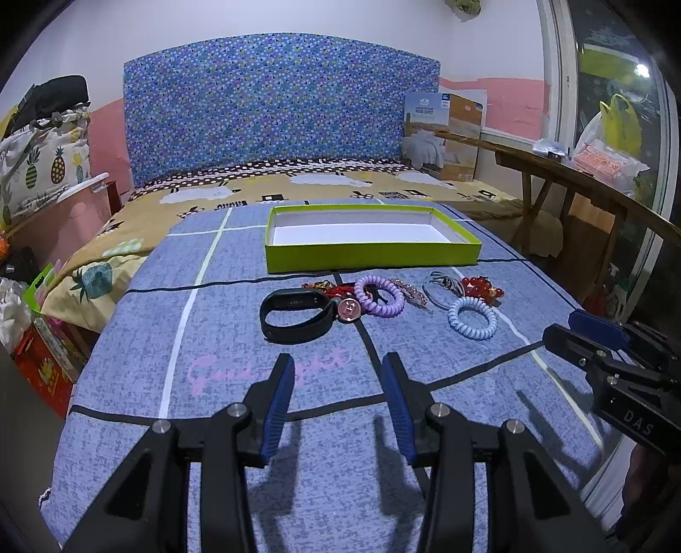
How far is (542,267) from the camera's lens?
948 mm

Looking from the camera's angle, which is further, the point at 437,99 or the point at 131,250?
the point at 437,99

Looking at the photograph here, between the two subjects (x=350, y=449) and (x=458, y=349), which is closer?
(x=350, y=449)

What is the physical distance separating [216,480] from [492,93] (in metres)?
1.878

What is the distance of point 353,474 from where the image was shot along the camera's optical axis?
0.118m

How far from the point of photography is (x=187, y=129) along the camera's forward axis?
1.038m

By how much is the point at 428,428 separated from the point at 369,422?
8.4 cm

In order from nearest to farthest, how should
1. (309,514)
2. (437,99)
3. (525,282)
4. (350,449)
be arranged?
(309,514) < (350,449) < (525,282) < (437,99)

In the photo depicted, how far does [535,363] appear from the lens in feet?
0.599

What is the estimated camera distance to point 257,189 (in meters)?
0.892

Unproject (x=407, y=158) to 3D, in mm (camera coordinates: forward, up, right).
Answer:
(1453, 846, 446)

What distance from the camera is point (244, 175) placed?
1.101m

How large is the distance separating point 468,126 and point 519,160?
0.858m

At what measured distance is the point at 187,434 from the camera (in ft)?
0.211

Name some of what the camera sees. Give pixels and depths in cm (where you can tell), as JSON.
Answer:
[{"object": "red bead bracelet", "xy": [482, 287]}, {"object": "light-blue coil band", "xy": [471, 325]}, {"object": "black wristband", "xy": [293, 315], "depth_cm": 22.9}, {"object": "empty lime-green box", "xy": [370, 255], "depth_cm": 29.2}, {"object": "purple coil band", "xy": [379, 295]}]

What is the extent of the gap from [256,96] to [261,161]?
0.392 m

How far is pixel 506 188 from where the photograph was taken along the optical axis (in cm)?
116.8

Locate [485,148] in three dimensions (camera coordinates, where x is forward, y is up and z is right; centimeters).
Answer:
(52.2, 37.1, 38.4)
